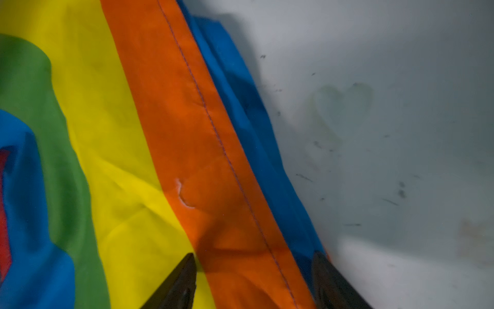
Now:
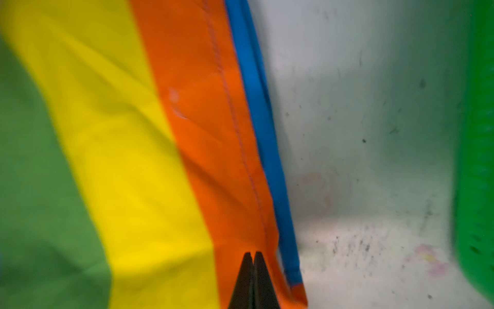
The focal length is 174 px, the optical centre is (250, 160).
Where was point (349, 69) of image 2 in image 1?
out of view
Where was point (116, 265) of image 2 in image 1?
out of view
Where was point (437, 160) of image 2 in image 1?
out of view
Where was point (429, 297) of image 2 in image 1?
out of view
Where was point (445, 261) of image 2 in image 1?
out of view
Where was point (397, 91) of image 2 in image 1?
out of view
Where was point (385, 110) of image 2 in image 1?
out of view
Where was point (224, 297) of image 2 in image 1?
out of view
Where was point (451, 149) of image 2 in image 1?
out of view
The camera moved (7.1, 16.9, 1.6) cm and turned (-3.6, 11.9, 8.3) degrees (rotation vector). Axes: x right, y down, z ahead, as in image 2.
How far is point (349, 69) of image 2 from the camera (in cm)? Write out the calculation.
Same point in image 1: out of view, so can't triangulate
Depth ≈ 11.1 cm
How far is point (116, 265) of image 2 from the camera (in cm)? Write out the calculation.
Same point in image 1: out of view, so can't triangulate
Depth ≈ 11.0 cm
